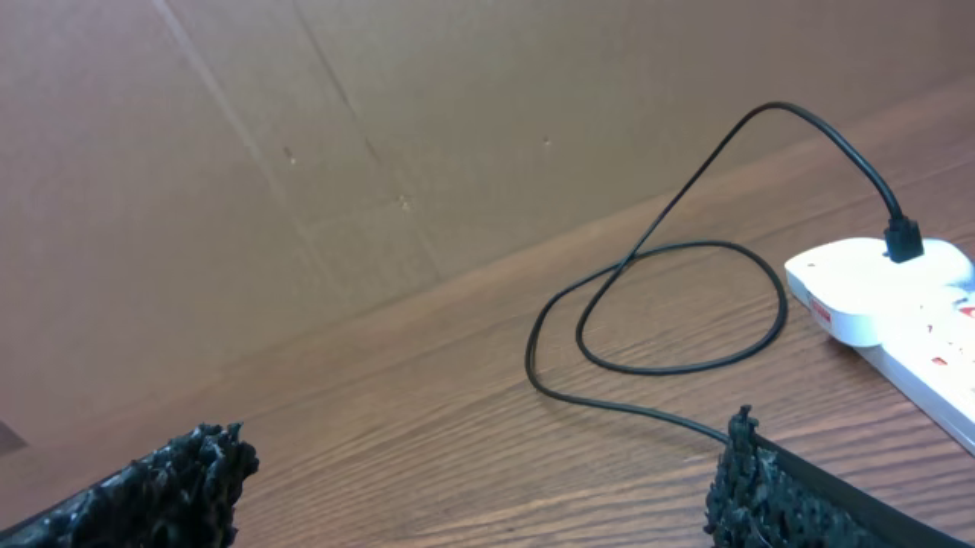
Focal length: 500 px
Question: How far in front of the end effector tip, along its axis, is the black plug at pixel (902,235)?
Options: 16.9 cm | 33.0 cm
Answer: 16.9 cm

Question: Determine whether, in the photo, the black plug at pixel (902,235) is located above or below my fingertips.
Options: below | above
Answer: above

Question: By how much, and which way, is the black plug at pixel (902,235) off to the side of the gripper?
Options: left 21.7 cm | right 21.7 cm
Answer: right 21.7 cm

